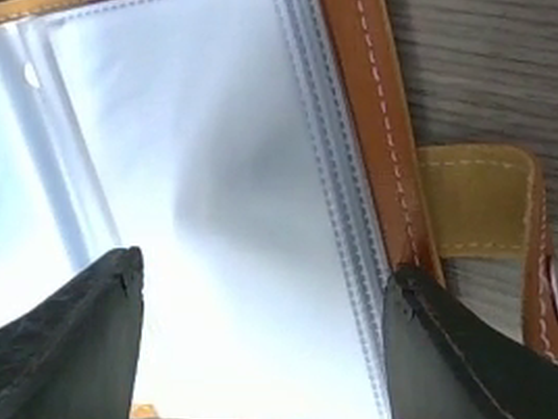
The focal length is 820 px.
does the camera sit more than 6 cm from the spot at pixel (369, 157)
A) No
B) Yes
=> B) Yes
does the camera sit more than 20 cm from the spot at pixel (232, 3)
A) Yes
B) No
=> B) No
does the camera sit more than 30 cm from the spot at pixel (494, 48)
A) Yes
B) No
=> B) No
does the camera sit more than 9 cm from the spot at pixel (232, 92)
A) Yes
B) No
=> A) Yes
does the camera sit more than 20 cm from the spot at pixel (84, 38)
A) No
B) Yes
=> A) No
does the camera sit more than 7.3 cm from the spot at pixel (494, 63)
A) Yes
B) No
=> A) Yes
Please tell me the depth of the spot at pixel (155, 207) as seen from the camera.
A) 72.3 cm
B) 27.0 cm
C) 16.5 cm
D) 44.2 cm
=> C) 16.5 cm
